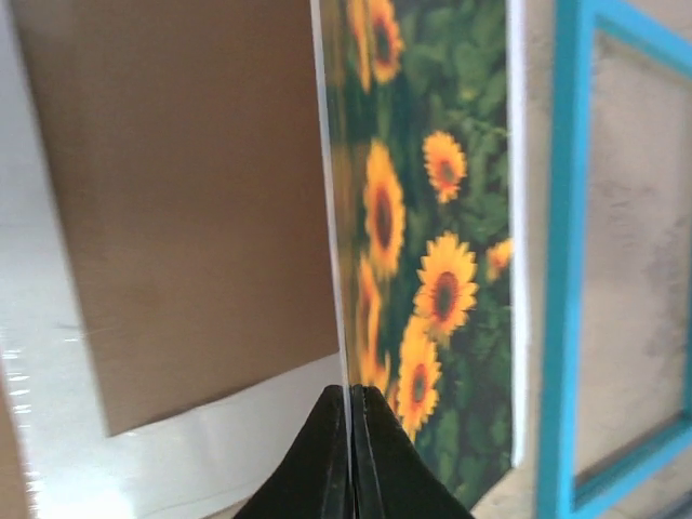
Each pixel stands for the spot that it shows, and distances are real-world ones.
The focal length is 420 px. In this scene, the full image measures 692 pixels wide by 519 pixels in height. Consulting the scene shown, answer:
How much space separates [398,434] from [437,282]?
0.644ft

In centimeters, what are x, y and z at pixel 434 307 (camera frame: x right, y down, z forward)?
(5.3, 2.8, 25.7)

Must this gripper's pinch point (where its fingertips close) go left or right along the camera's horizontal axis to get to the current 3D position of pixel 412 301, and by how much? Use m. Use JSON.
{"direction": "right", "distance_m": 0.036}

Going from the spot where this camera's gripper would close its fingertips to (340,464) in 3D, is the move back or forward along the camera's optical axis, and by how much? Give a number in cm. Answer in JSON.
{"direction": "back", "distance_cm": 2.8}

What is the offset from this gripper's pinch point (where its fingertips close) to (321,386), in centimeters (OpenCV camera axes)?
(-1.5, 3.1, 12.4)

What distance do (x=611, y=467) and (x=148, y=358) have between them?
0.459 metres

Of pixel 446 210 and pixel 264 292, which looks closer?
pixel 264 292

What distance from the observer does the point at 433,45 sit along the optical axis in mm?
247

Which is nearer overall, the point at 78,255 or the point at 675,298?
the point at 78,255

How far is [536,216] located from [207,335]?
25.4 cm

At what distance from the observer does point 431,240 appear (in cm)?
25.6

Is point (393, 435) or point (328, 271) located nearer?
point (393, 435)

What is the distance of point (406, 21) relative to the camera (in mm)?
231

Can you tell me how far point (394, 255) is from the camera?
0.771 ft

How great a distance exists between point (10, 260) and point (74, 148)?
4.5 cm

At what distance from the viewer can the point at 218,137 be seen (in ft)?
0.604

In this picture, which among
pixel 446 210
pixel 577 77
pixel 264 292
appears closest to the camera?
pixel 264 292

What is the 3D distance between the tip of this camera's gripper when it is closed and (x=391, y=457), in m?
0.034

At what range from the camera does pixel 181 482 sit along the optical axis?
0.179 meters

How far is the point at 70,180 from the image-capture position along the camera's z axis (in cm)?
15.4

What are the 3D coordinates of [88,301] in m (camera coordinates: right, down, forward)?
(-0.099, 0.015, 0.160)

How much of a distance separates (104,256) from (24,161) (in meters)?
0.041

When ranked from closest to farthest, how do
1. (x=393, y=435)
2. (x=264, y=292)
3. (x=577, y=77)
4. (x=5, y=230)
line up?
(x=393, y=435) < (x=5, y=230) < (x=264, y=292) < (x=577, y=77)

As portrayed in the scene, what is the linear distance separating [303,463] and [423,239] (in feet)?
0.658

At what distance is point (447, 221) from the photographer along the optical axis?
265mm

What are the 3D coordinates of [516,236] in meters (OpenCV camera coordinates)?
(0.123, -0.018, 0.307)

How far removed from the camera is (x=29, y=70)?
0.146 m
